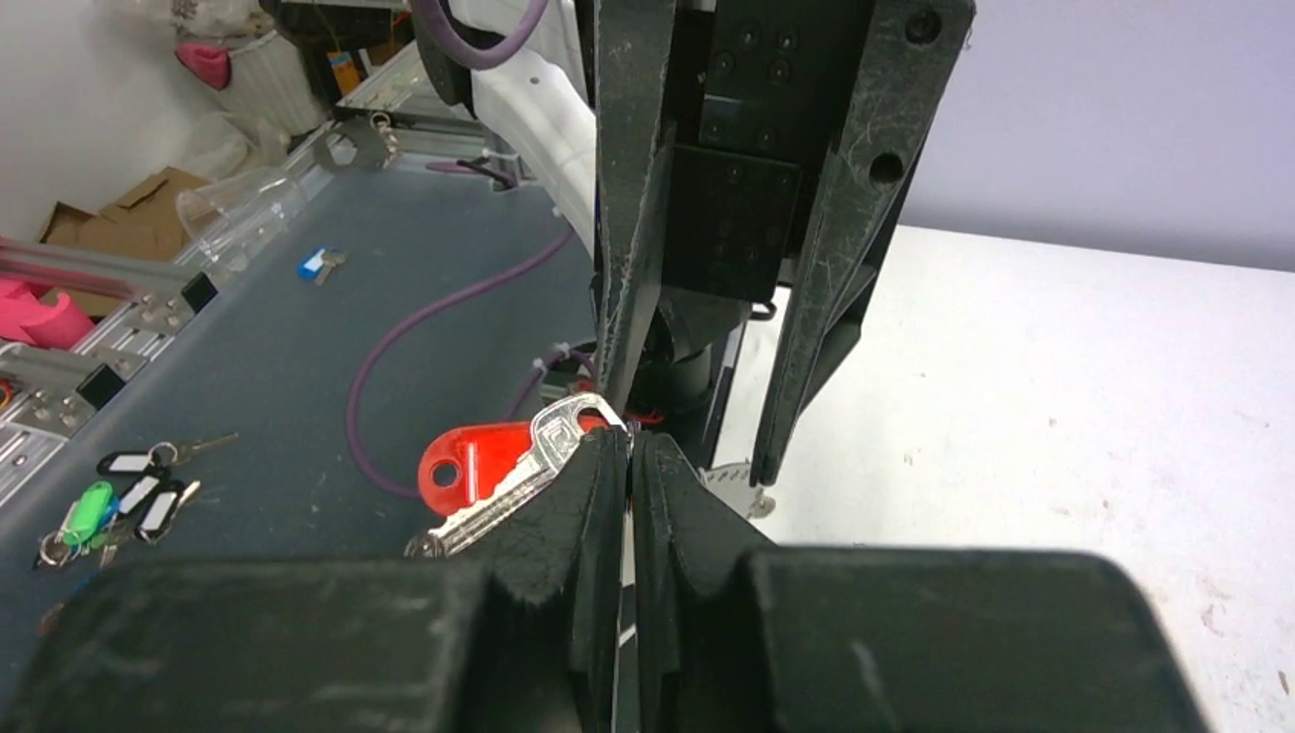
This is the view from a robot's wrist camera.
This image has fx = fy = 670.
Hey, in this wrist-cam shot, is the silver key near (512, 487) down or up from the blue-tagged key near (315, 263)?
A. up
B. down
B. down
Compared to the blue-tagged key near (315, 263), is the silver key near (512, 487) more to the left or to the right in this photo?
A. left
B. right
B. right
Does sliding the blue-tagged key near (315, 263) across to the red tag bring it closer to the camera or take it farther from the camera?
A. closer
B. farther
A. closer
